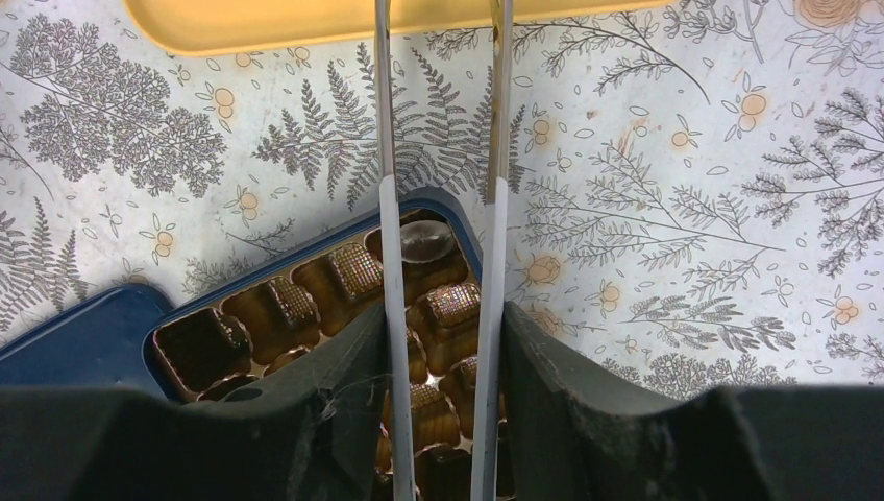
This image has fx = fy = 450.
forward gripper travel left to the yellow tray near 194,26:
0.172m
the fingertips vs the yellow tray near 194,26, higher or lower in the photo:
lower
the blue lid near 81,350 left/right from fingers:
0.245m to the left
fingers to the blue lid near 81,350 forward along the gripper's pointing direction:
0.062m
